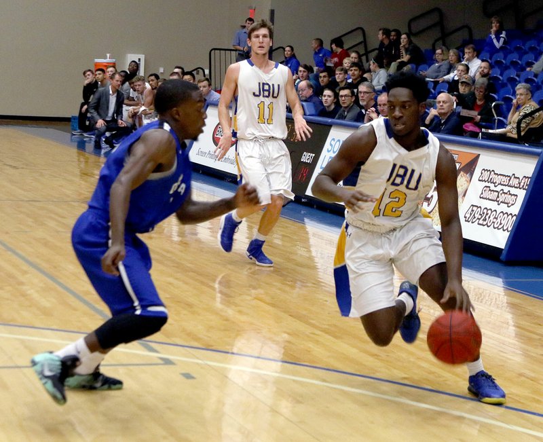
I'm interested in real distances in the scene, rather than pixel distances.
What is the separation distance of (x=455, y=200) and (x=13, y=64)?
20.8 m

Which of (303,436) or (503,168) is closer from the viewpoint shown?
(303,436)

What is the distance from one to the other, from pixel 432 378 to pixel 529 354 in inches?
40.3

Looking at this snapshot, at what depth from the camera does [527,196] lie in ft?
27.5

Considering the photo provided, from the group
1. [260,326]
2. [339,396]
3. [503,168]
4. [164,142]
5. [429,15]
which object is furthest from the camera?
[429,15]

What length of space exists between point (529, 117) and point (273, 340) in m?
6.19

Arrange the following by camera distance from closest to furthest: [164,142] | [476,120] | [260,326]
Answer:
[164,142] < [260,326] < [476,120]

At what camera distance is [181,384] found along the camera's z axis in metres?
4.42

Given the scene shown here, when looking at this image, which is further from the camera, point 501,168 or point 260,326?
point 501,168

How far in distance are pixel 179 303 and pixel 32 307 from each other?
109 centimetres

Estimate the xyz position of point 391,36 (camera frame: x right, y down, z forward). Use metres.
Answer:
(2.72, -4.19, 18.39)

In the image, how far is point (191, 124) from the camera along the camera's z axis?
4.00 metres

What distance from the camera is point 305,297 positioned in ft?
22.1

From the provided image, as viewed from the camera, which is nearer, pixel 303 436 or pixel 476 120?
pixel 303 436

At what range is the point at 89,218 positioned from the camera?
388 cm

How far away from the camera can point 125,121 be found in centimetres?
1783

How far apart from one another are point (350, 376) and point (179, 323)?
1394mm

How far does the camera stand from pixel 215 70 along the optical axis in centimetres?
2481

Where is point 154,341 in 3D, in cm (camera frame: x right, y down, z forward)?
(-75, 77, 518)

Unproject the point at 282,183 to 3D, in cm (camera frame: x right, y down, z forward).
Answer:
(11, -36, 776)

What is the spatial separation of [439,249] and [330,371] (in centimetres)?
99

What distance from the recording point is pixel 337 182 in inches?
181

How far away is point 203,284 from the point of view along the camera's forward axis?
6.86 meters
